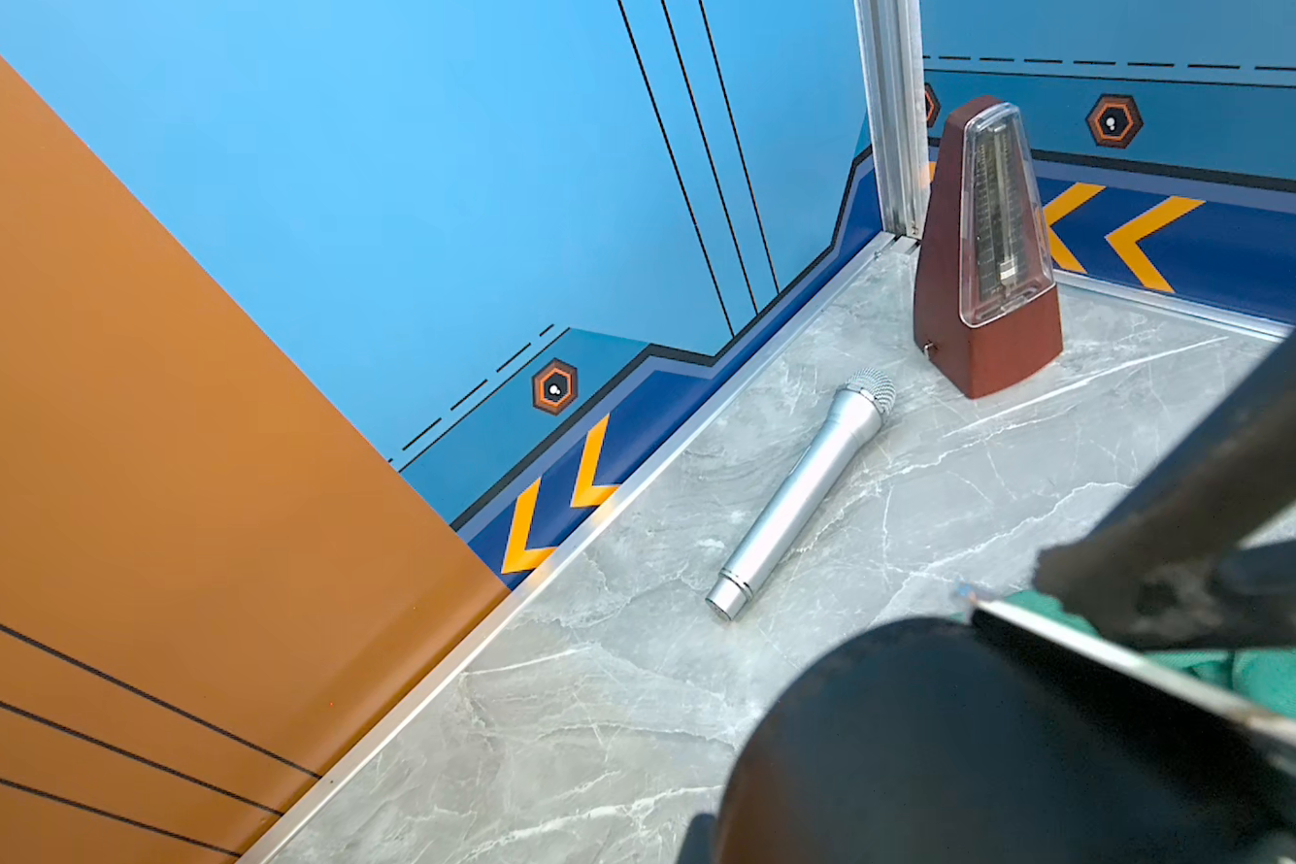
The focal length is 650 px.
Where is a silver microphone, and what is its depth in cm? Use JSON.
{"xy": [862, 400], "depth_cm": 54.0}
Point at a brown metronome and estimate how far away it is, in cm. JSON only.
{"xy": [984, 307], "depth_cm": 52.0}
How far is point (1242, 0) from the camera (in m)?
0.464
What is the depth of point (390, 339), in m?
0.453
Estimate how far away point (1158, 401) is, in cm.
51.0
